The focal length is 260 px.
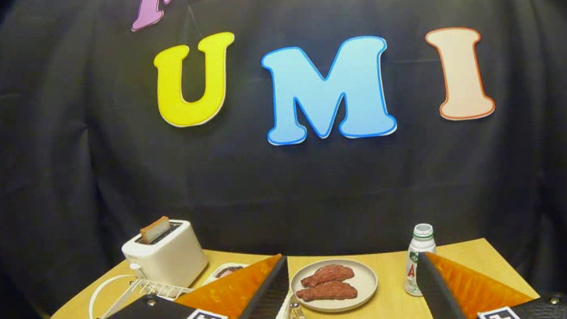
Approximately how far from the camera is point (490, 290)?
2.84 inches

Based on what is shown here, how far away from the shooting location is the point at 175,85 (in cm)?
76.2

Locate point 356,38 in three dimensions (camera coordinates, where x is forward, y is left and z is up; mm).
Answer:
(601, -172, 364)

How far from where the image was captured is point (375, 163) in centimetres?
63.9

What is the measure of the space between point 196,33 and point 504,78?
0.937 metres

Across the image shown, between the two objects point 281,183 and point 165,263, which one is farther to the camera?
point 281,183

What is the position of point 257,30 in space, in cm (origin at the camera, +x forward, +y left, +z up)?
(67.3, 10.0, 41.5)

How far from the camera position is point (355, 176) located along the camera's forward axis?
2.168 ft

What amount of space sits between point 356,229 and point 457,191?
305mm

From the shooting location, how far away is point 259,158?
2.383 feet

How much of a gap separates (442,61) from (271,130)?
1.649ft

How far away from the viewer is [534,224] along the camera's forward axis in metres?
0.520

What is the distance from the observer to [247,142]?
0.729m

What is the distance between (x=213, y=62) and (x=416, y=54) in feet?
1.875

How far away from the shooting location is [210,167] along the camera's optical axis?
773mm

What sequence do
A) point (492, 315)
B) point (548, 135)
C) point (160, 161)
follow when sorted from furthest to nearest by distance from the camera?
point (160, 161), point (548, 135), point (492, 315)

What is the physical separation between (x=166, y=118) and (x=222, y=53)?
29.0 cm

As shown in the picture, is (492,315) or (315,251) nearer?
(492,315)

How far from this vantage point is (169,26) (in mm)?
751

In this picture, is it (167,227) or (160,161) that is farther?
(160,161)

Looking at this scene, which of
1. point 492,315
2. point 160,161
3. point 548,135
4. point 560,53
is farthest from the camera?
point 160,161

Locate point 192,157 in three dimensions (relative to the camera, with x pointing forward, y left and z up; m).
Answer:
(0.784, 0.284, 0.005)

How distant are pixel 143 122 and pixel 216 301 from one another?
0.888 metres
